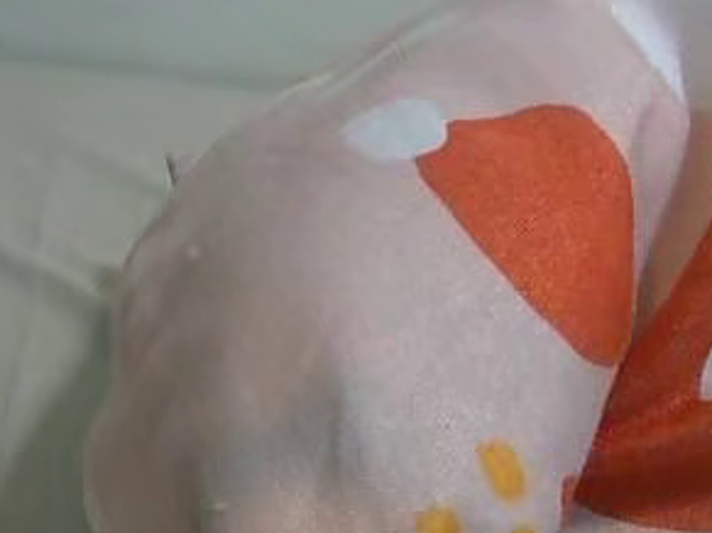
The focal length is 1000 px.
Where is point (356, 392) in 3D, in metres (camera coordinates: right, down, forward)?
(0.000, 0.009, 0.072)

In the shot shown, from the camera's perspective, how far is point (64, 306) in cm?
53.0

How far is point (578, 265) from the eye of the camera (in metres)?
0.093

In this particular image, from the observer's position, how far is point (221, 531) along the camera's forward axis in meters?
0.069

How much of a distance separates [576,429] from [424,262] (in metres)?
0.019

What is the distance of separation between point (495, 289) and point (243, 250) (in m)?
0.022

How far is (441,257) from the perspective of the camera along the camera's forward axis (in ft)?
0.279

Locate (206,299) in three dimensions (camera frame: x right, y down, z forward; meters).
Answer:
(-0.013, 0.003, 0.088)

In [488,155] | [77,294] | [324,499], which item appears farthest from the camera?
[77,294]

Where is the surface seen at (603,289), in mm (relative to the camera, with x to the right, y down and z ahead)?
(23, 2, 94)

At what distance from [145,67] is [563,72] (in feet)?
2.636

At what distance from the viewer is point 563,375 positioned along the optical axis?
85mm

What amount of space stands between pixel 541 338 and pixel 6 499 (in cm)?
36.7

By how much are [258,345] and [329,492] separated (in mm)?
15

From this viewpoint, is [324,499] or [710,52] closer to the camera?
[324,499]

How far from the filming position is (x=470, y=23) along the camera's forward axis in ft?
0.398

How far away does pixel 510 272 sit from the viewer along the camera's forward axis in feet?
0.286

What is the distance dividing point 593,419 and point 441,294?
0.062 ft

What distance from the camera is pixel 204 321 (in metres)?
0.086

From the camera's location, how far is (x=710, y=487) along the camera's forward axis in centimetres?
11.2

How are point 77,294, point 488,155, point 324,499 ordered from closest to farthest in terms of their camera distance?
point 324,499, point 488,155, point 77,294

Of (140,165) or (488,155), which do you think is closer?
(488,155)
